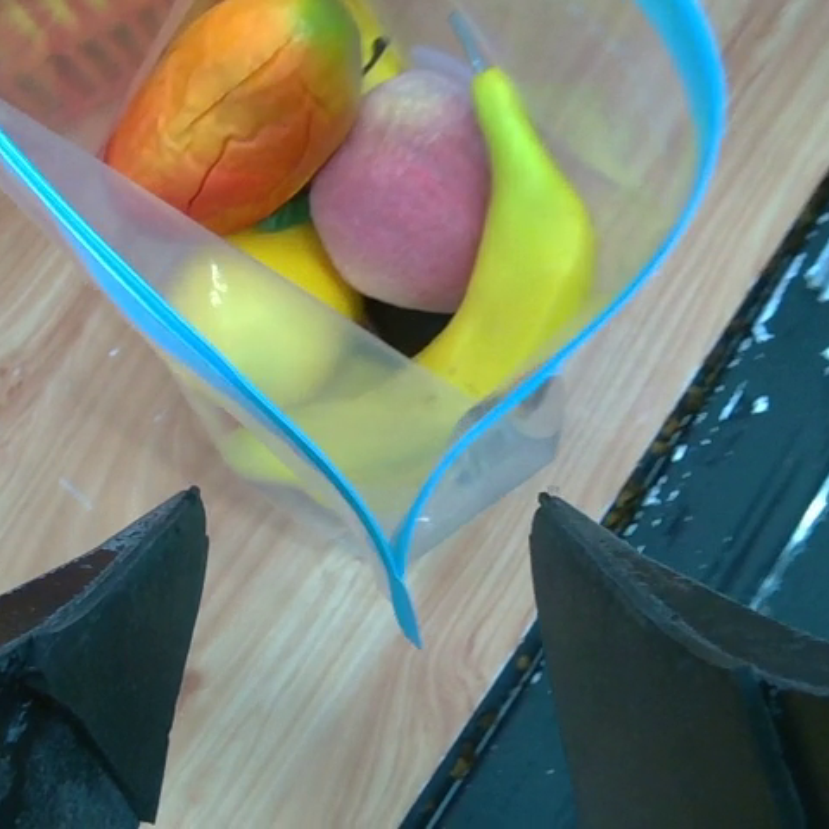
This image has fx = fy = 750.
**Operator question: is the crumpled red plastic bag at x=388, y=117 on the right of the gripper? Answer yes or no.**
No crumpled red plastic bag visible.

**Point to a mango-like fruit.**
x=235, y=104

